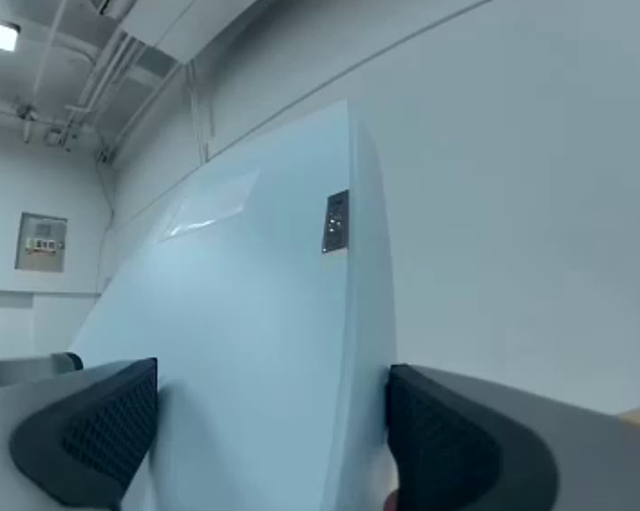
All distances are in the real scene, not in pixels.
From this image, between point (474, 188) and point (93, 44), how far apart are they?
252.9cm

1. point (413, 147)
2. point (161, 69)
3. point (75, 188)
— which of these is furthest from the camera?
point (75, 188)

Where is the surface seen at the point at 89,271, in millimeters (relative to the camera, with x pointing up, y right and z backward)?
(-206, -2228, -2111)

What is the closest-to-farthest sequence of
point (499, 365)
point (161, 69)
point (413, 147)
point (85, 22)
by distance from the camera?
1. point (499, 365)
2. point (413, 147)
3. point (85, 22)
4. point (161, 69)

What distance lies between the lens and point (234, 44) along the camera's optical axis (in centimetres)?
151.0

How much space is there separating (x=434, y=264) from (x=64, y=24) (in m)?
2.653

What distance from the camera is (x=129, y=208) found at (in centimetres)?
207.5

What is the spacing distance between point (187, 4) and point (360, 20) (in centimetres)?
94.8

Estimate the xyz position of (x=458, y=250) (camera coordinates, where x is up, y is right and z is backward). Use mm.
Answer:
(12, 414, -799)

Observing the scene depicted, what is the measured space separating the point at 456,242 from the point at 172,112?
217.2 cm

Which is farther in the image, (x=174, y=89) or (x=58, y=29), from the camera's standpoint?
(x=174, y=89)

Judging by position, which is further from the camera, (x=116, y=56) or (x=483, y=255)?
(x=116, y=56)

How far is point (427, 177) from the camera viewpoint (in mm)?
858

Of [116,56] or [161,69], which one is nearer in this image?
[116,56]

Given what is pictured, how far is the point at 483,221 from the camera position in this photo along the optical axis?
0.766 metres

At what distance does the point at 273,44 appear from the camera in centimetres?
129.7

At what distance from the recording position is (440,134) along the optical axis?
83.6 cm

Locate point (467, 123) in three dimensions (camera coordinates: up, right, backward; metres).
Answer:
(0.408, 0.486, -0.792)

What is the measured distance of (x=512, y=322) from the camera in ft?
2.309

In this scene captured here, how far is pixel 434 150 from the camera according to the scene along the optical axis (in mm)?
845

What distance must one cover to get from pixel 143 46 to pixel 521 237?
7.914 ft

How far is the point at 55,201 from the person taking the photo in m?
1.871

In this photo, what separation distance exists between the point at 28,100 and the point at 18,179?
2.505 feet
